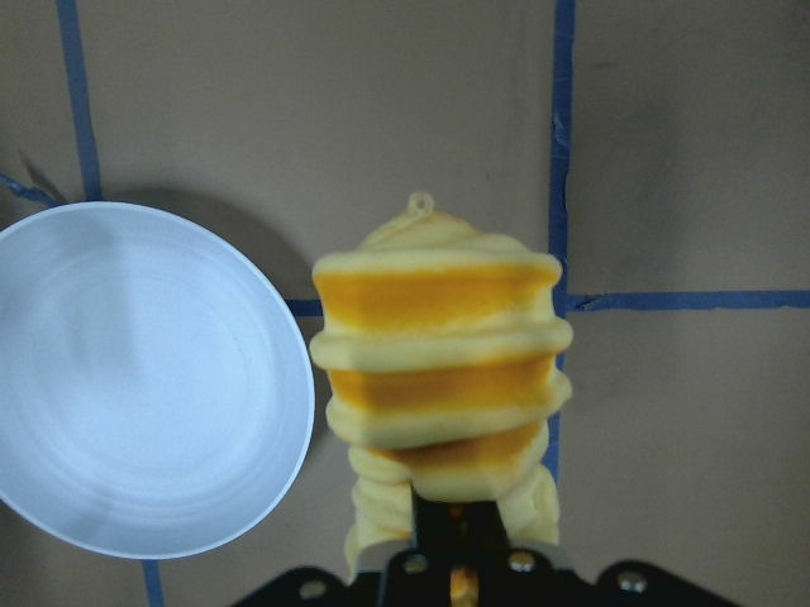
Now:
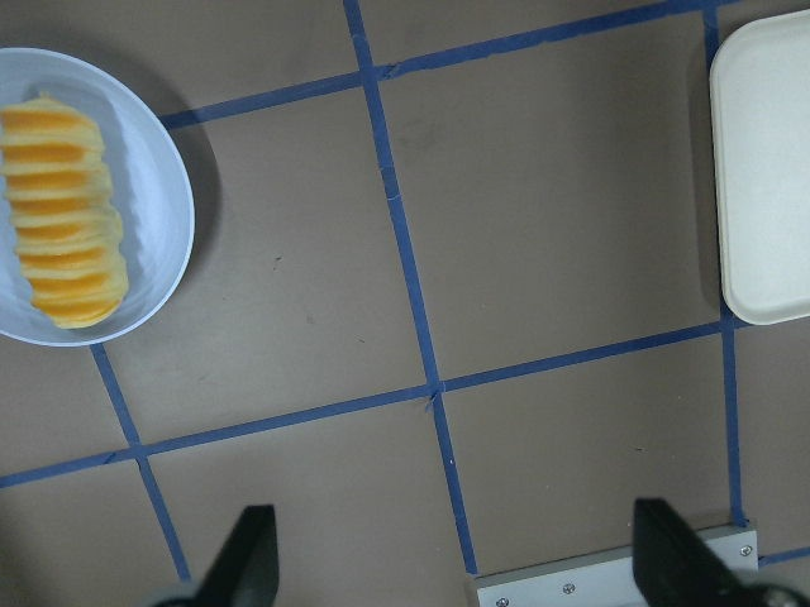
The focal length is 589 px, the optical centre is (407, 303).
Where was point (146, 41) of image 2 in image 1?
[295, 211]
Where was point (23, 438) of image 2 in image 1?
out of view
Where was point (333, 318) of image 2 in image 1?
hidden
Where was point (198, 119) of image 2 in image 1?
hidden
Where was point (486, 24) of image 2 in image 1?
[721, 273]
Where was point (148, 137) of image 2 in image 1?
[272, 325]
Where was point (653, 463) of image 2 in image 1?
out of view
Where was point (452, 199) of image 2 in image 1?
[621, 460]
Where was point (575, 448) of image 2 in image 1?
out of view
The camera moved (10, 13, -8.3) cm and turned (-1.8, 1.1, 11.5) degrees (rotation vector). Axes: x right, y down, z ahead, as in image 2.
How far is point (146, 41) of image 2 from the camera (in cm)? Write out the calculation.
Match in image 1: (295, 211)
Lens distortion: small
Corrected for the turn = (295, 211) rotated by (1.8, -1.1, -11.5) degrees = (265, 217)
Shift in y = 217 - 41 = 176 px
Pixels from centre = 217 - 303 = -86 px
Depth = (focal length × move down - pixels from centre × move ahead) / shift = (589 × 13 - (-86) × (-8.3)) / 176 = (7657 - 713.8) / 176 = 6943.2 / 176 = 39.4 cm
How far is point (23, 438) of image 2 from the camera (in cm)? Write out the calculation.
Match in image 1: out of view, so can't triangulate
Depth by eye ≈ 46.7 cm
